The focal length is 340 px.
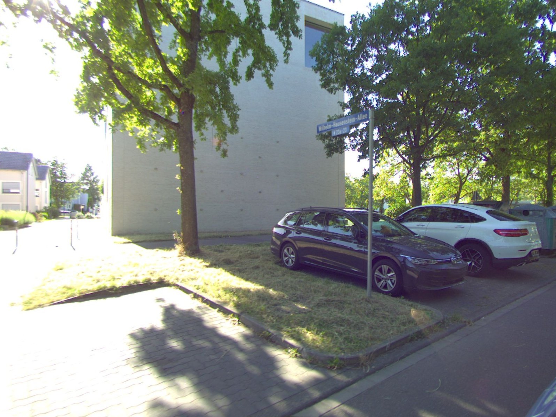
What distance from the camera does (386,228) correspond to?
22.5 feet

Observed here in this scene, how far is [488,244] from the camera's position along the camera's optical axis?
7.45 m

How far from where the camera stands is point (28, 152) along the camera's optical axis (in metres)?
53.0

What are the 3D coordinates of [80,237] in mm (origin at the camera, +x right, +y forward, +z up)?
(-10111, 18078, -1417)

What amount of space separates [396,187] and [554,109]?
845 inches

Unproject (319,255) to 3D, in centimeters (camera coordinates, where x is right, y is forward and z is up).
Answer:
(89, 730, -97)

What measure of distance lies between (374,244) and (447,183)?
3491 centimetres

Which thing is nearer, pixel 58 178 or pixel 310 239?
pixel 310 239

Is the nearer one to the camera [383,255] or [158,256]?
[383,255]

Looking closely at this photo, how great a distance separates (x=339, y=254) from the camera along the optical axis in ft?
22.4

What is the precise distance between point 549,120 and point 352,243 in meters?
14.0

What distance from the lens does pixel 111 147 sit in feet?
61.8

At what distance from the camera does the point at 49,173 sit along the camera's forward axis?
2811 inches

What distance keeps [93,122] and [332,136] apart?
32.7 ft

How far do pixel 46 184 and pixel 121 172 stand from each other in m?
62.6

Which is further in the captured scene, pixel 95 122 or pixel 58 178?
pixel 58 178

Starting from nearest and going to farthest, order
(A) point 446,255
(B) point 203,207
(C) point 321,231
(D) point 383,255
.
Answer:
1. (A) point 446,255
2. (D) point 383,255
3. (C) point 321,231
4. (B) point 203,207

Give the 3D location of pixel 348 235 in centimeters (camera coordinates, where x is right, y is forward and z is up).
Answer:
(138, 674, -52)

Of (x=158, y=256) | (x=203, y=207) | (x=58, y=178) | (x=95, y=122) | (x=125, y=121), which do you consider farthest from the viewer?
(x=58, y=178)

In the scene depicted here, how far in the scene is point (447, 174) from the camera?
36.2 meters

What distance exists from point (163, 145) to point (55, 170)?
83.4 meters

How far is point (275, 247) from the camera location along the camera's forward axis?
878 centimetres

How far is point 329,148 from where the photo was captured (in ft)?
55.9
